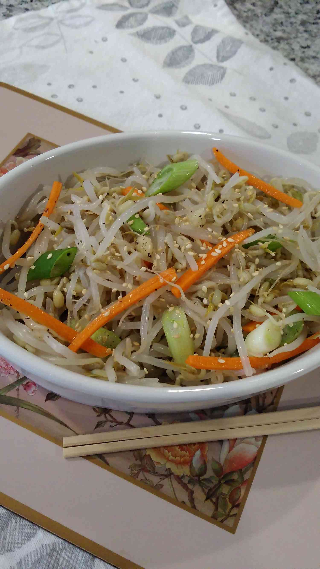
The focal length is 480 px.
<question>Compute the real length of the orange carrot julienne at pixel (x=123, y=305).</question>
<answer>around 7.7 centimetres</answer>
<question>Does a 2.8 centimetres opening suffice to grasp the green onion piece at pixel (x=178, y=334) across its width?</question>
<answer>Yes</answer>
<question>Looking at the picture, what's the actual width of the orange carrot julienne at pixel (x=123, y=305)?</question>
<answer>About 0.7 centimetres across.</answer>
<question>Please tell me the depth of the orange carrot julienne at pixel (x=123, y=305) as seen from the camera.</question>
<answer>The camera is 28.7 centimetres from the orange carrot julienne at pixel (x=123, y=305).</answer>
